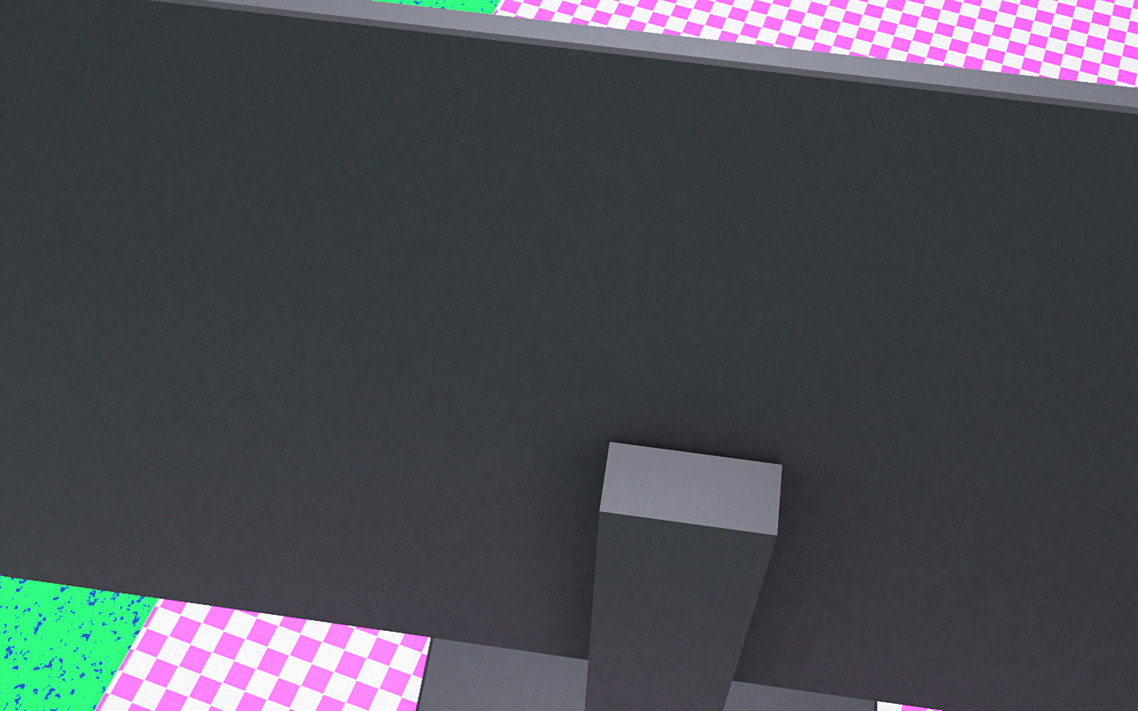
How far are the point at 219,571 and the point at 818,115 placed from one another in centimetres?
36.7

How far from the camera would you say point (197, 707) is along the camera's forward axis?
0.694 m

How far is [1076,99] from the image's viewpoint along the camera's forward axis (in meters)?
0.311

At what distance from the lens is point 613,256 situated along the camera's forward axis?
378mm

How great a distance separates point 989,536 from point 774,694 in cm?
24.3

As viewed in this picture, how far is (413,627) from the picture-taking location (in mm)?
614

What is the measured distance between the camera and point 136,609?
1714mm

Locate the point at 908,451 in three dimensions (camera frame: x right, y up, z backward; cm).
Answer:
(10.4, -3.0, -43.8)

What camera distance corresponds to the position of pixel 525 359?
42.6 cm

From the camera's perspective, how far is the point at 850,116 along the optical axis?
12.72 inches

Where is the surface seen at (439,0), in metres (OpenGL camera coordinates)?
(-0.208, 0.570, -2.297)

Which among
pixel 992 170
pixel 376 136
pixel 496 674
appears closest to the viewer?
pixel 992 170

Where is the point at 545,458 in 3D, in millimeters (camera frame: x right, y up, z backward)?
(-8, -34, -474)

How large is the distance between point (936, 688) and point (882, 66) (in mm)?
348

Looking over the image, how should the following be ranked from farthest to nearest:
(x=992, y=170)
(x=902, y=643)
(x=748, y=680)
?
(x=748, y=680), (x=902, y=643), (x=992, y=170)

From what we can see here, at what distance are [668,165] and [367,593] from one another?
11.96 inches

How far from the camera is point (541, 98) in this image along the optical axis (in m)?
0.332

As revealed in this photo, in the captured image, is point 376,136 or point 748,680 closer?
point 376,136

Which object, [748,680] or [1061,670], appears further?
[748,680]

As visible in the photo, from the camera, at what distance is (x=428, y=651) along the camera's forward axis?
2.306 ft

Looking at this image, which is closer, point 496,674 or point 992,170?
point 992,170

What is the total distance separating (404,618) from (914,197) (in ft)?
1.116

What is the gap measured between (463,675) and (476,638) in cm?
8.7
